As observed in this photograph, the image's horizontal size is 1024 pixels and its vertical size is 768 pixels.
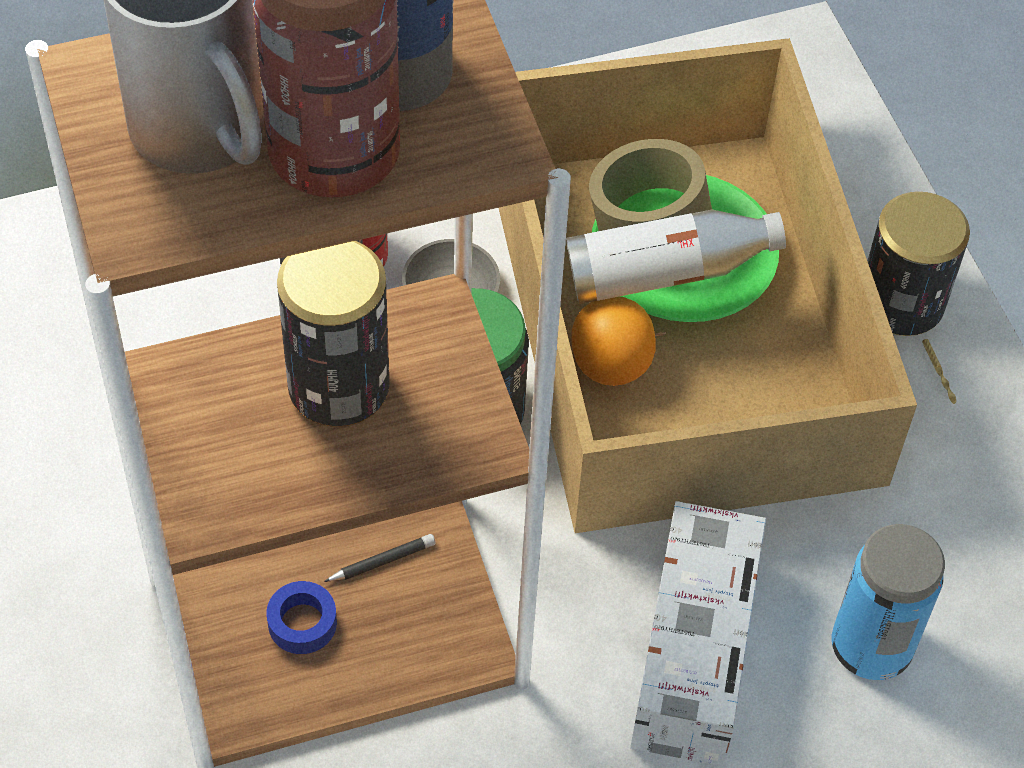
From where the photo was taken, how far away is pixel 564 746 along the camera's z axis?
62.98 inches

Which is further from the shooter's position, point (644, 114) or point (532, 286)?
point (644, 114)

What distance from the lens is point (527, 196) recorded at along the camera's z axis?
1.129 m

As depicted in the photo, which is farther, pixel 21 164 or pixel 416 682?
pixel 21 164

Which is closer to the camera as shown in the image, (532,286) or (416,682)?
(416,682)

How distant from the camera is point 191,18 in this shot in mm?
1121

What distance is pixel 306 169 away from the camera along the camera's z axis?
3.574 feet

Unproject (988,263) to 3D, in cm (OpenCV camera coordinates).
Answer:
(62.3, -15.8, 280.6)

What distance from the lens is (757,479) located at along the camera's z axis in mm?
1684

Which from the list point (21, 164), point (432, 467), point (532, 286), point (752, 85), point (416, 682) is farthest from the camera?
point (21, 164)

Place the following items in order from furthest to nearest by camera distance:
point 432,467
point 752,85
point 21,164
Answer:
point 21,164 > point 752,85 > point 432,467

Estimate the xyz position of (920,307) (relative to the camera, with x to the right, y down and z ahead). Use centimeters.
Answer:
(33.8, -6.3, 177.7)

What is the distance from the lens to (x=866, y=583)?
5.067 ft

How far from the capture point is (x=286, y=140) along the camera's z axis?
1079mm

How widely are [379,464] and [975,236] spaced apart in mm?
1636

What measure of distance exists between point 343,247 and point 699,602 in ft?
1.458

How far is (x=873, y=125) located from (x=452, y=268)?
0.416 meters

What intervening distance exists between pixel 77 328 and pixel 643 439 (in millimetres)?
506

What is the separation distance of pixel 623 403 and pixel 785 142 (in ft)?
0.933

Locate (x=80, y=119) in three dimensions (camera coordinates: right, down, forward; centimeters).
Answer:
(-22.9, -14.0, 113.7)

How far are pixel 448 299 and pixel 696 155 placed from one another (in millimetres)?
429

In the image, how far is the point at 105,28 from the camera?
9.807ft

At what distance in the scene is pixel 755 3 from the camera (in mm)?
3051
